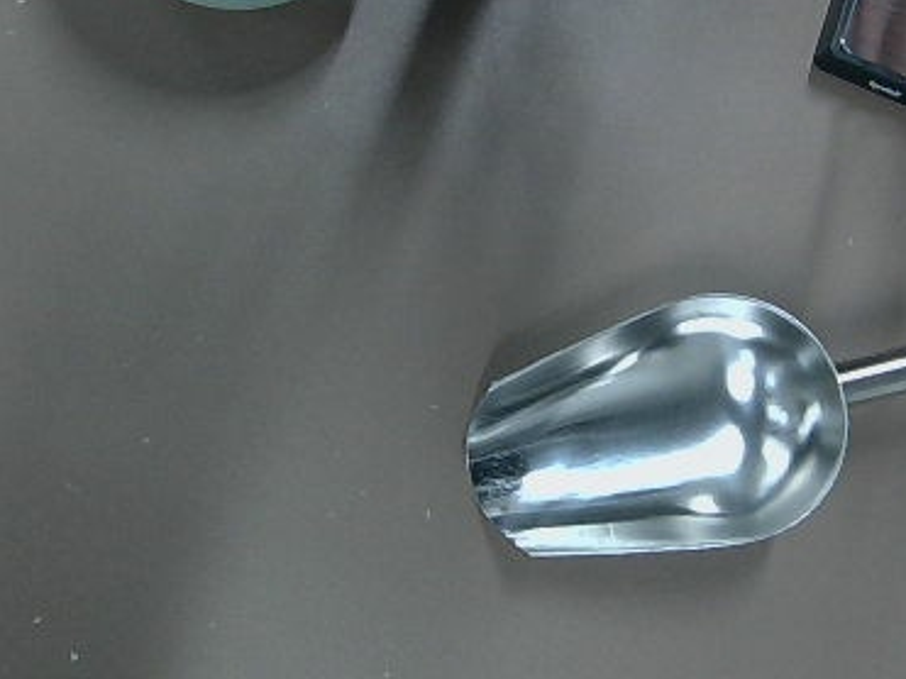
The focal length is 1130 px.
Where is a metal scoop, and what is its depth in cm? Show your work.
Position in the image: (687, 431)
Edges: (755, 302), (771, 536)
Size in the image = √((771 − 755)² + (536 − 302)²) = 235 px
Physical size ≈ 9.2 cm
Distance = focal length × physical size / size in the image = 1130 × 9.2 / 235 = 44.2 cm
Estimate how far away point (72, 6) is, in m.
0.474
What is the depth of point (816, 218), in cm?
50.7
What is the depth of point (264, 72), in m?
0.481
